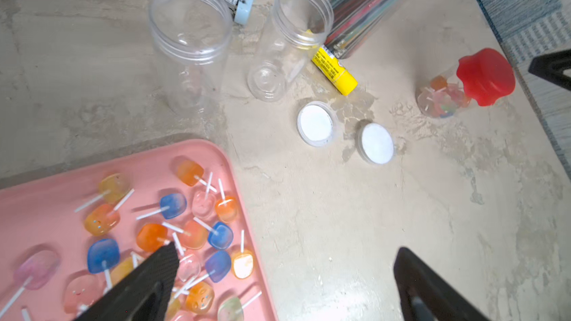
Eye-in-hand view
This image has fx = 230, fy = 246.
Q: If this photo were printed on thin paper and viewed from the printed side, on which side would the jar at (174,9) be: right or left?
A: Left
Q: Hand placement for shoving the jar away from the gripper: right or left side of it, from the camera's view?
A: Right
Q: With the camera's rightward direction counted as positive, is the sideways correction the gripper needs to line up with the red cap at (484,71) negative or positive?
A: Positive
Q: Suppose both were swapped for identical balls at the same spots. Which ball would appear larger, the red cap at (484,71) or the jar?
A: The jar
